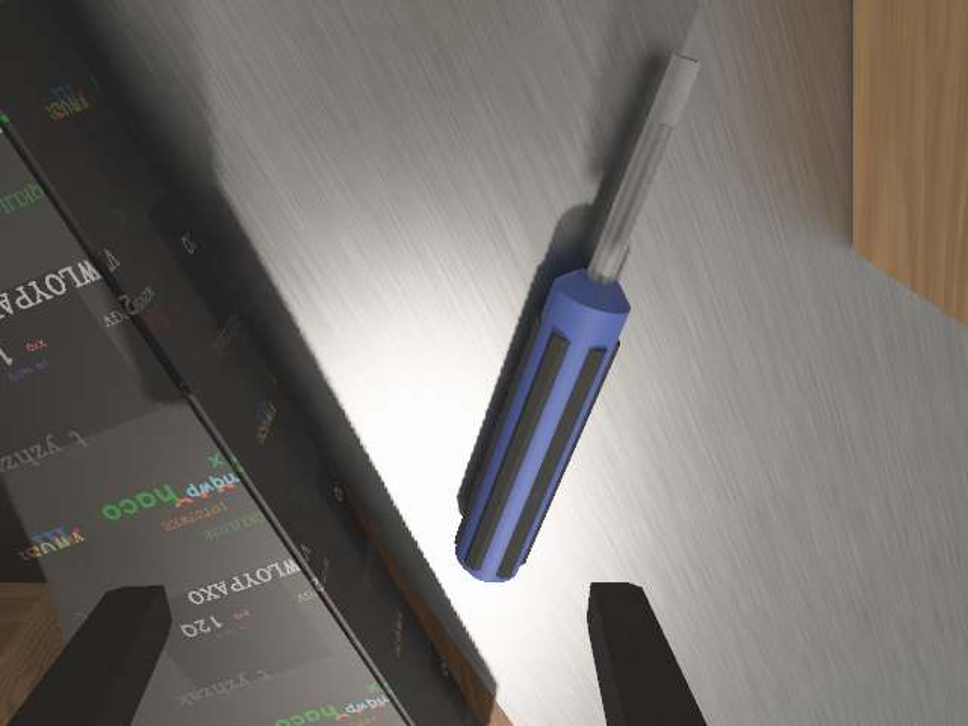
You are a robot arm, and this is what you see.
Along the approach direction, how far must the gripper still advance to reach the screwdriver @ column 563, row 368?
roughly 0.038 meters

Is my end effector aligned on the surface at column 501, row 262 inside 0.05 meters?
yes

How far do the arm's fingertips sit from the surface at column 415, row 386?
roughly 0.052 meters

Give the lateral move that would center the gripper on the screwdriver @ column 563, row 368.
right 0.029 meters

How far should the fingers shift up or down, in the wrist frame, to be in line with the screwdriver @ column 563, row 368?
up 0.016 meters

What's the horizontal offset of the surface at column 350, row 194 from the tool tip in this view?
left 0.007 meters

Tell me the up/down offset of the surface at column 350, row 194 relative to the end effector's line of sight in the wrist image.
up 0.043 meters

